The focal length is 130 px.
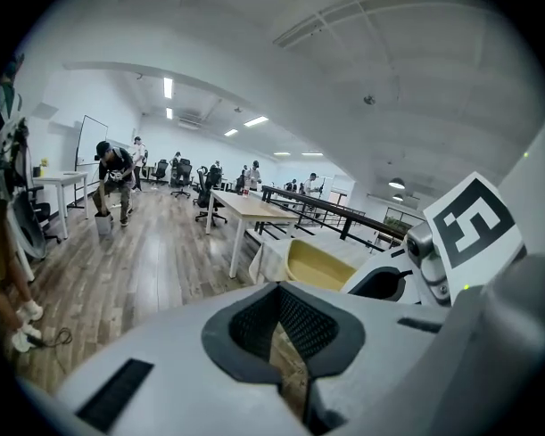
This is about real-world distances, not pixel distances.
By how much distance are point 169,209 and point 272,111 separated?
2998 millimetres

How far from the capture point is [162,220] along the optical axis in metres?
2.117

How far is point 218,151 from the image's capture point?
5467 mm

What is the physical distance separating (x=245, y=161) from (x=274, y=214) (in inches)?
213.77

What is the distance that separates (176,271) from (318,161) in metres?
5.722

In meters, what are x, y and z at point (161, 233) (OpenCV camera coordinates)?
(-1.726, 0.241, 1.750)

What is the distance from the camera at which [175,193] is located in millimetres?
4120

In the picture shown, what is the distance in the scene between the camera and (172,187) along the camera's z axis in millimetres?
4835

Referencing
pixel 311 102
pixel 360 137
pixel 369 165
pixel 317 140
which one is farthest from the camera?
pixel 369 165

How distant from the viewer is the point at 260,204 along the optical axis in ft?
6.125

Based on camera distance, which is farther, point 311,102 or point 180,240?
point 311,102

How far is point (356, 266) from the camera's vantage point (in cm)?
68.6

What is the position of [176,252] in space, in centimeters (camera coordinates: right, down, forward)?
(-121.7, 44.4, 147.9)

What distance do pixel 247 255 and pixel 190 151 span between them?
5676mm

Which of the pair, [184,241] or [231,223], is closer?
[184,241]

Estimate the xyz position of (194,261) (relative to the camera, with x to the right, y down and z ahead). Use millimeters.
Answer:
(-935, 524, 1446)

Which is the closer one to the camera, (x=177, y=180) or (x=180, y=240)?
(x=180, y=240)

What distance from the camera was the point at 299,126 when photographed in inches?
86.48

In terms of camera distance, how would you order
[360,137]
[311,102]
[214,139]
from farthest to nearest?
[214,139] → [360,137] → [311,102]

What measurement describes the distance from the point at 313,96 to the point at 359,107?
1384 millimetres

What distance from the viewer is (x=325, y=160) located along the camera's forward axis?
16.617 feet

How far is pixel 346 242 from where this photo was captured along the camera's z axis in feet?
3.505

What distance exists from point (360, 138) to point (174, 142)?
23.346 ft
